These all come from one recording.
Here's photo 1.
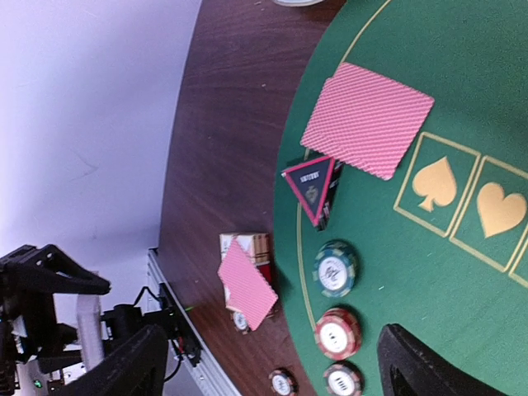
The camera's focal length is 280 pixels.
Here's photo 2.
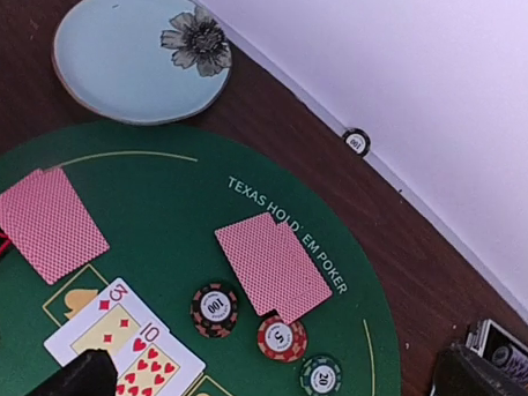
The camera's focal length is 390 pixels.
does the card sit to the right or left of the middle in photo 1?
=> right
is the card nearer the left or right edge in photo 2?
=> left
